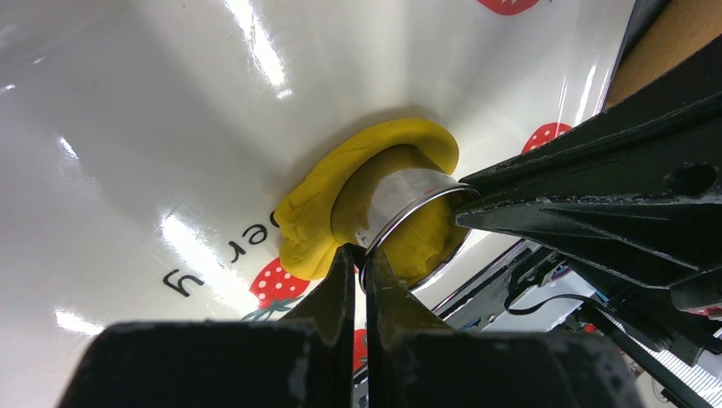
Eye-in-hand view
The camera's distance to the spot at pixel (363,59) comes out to 12 centimeters.
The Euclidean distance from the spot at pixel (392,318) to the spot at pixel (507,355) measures 5 centimeters.
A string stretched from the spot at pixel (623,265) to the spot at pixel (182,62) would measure 16 centimeters.
